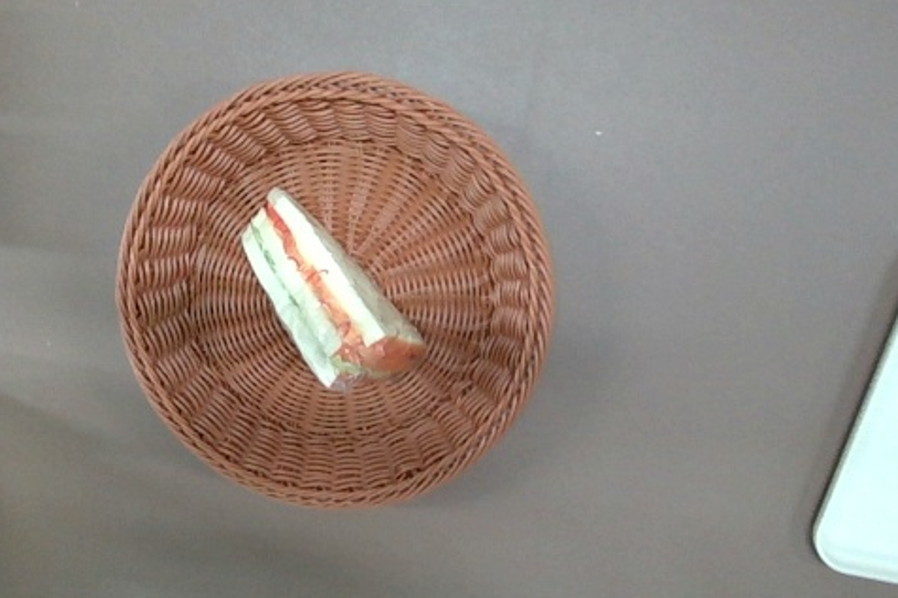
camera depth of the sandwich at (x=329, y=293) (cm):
43.8
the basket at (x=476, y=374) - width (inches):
11.4
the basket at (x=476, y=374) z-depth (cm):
53.0
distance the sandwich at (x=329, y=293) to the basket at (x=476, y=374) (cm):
14.4
